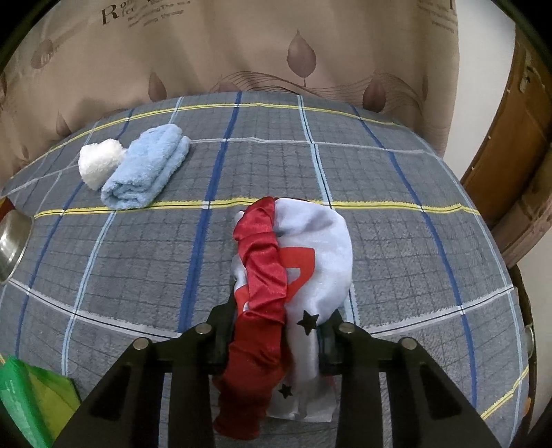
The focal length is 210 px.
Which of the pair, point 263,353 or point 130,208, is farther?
point 130,208

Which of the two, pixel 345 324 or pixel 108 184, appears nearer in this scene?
pixel 345 324

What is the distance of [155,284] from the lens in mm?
126

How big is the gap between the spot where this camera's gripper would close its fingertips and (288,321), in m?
0.046

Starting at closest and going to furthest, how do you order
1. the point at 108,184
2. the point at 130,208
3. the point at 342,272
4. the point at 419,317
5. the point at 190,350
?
the point at 190,350 < the point at 342,272 < the point at 419,317 < the point at 108,184 < the point at 130,208

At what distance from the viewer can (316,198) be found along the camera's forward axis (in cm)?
18.1

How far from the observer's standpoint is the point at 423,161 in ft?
0.758

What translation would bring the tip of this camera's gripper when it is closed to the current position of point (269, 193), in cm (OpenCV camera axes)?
(-0.6, -7.1, 5.2)

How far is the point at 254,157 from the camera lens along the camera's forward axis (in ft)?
0.702

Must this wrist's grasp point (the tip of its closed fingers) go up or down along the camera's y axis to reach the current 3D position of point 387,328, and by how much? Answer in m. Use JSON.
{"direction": "down", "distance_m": 0.024}

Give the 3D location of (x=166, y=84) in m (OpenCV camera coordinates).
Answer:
(-0.197, -0.270, 0.277)

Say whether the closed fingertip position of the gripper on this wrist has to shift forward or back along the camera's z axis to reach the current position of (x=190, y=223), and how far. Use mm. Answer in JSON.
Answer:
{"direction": "forward", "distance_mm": 30}

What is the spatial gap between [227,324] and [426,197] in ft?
0.760

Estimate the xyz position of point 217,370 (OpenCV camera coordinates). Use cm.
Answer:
(-2.2, 5.1, 6.6)

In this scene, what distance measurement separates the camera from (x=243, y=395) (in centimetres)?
6.5

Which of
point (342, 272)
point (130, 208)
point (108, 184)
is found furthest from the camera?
point (130, 208)

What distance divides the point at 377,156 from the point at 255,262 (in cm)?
22.3

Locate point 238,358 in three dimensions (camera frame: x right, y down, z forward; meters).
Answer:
(-0.014, 0.049, 0.071)

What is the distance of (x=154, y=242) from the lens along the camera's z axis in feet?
0.479

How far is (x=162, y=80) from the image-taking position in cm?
26.9

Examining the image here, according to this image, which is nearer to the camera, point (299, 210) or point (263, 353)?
point (263, 353)

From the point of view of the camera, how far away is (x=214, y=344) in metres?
0.073

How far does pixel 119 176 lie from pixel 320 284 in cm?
17.7

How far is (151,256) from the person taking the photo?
0.455ft

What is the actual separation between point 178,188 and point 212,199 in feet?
0.134

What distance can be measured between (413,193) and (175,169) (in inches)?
10.06

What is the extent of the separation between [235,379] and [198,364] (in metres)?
0.018
